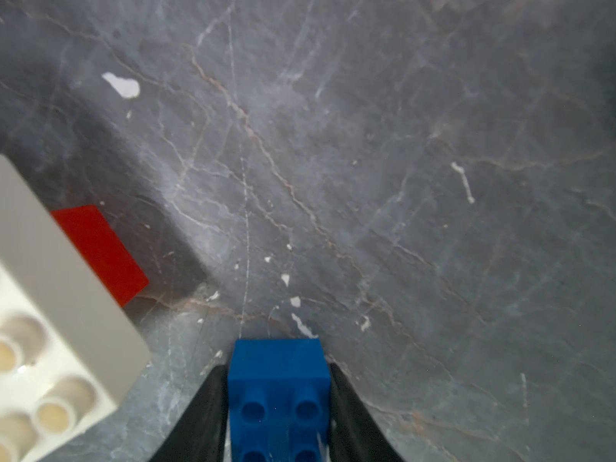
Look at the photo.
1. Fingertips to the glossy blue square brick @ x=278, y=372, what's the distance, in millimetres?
16
